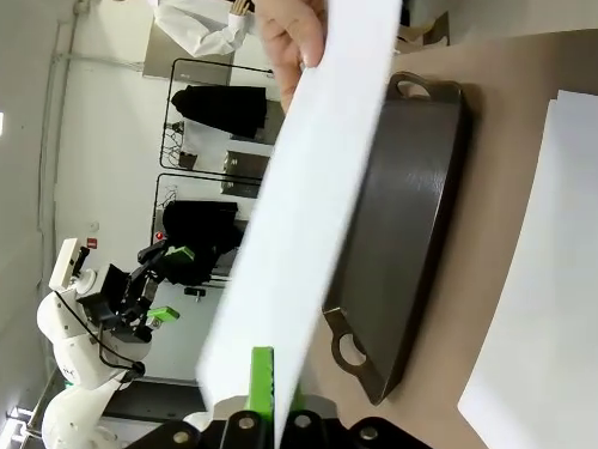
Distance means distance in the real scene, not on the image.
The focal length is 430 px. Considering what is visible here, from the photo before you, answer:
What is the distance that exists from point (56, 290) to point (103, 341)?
11.6cm

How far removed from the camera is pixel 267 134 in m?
4.126

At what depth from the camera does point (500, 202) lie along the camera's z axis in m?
0.379

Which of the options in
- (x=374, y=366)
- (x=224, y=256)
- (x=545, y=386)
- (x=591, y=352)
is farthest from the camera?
(x=224, y=256)

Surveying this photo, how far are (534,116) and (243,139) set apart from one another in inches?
152.67

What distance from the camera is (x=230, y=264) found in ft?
15.125

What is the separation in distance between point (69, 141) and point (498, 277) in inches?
174.58

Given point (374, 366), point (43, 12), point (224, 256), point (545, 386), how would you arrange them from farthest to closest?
point (224, 256)
point (43, 12)
point (374, 366)
point (545, 386)

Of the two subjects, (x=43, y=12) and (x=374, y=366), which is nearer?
(x=374, y=366)

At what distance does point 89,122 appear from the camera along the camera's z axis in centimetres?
389.6

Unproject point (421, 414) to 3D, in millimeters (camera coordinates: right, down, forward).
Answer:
(142, 213, 446)

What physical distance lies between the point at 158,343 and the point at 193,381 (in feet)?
2.128

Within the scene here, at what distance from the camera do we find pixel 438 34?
6.610 feet

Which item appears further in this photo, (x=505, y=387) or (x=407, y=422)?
(x=407, y=422)

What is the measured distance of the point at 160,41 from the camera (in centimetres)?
375.6

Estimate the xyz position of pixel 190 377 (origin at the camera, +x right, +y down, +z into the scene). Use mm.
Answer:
(-1281, 1825, 4834)

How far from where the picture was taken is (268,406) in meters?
0.107

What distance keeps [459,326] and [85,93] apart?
4.325 m

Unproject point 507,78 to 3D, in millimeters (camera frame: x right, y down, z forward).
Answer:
(207, -145, 378)

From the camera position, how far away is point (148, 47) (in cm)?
376.0

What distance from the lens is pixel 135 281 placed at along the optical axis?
0.576 meters

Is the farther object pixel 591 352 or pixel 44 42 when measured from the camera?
pixel 44 42

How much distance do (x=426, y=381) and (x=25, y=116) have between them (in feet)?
12.817
